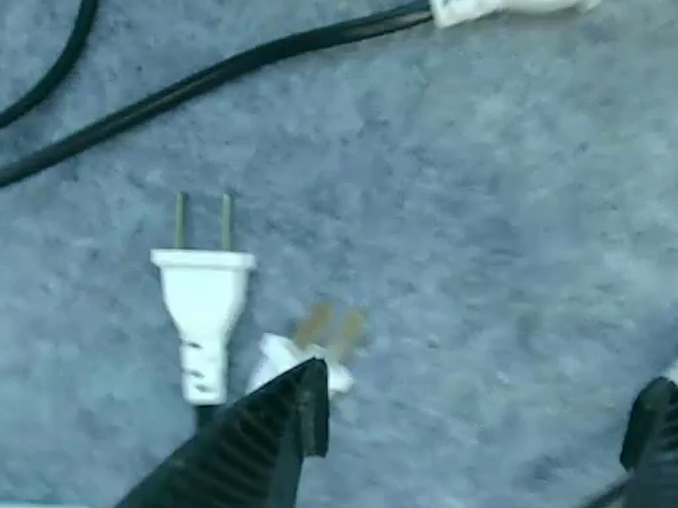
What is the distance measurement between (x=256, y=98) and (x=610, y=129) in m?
0.091

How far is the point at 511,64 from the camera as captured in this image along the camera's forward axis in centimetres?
15.0

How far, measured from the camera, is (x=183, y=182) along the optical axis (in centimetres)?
16.6

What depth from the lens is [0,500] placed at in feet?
0.600

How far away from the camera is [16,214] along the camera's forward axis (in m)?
0.175

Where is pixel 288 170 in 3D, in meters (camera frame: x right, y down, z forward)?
(-0.013, -0.022, 0.161)

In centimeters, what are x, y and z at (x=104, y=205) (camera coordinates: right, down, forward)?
(-6.4, -1.3, 17.0)

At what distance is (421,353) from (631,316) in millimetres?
54

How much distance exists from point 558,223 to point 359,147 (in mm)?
55

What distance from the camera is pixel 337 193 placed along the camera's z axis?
16.0 cm

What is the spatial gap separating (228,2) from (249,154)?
39 millimetres

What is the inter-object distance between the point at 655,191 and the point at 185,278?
0.122 meters

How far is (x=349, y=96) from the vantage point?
15.7 cm

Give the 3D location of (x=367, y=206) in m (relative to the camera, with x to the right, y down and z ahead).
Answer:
(0.007, -0.012, 0.159)

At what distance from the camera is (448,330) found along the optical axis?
0.515 feet

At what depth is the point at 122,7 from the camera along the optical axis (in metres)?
0.166

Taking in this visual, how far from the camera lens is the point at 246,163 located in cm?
16.3
